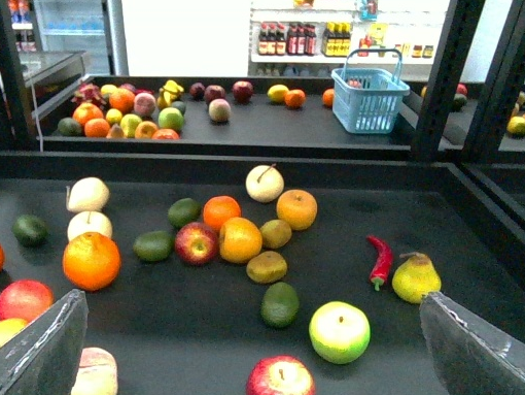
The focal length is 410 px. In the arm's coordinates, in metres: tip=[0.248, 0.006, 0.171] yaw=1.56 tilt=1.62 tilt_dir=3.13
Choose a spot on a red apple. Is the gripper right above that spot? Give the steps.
Red apple: at (280, 384)
Going straight down, the gripper lands: below the image
Error right in the image ≈ 0.061 m
Error up in the image ≈ 0.265 m
Image right, in the arm's axes = (cos(yaw), sin(yaw)) = (cos(1.56), sin(1.56)) = (0.011, 1.000)
Image up, in the arm's axes = (-sin(yaw), cos(yaw)) = (-1.000, 0.011)
Move = error right * image right + error up * image up = 0.061 * (0.011, 1.000) + 0.265 * (-1.000, 0.011) = (-0.264, 0.064) m
Target = tip + move = (0.248, 0.006) + (-0.264, 0.064) = (-0.016, 0.070) m
Length of the move = sqrt((-0.264)^2 + 0.064^2) = 0.272 m
Lined up (within 0.02 m)? 0.272 >= 0.02, so no
